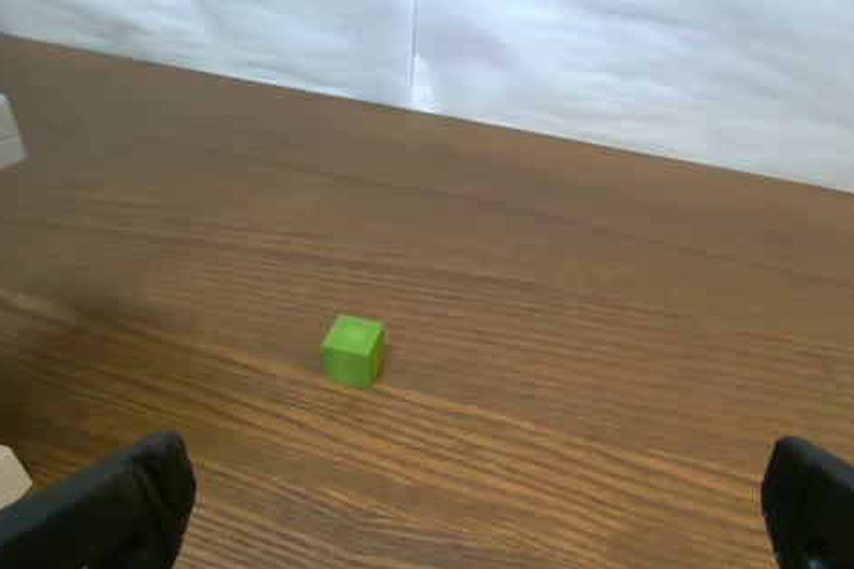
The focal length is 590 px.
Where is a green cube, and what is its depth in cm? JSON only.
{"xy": [356, 340], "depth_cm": 32.0}
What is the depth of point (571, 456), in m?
0.303
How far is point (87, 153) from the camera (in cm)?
50.4
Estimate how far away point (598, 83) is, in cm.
58.6
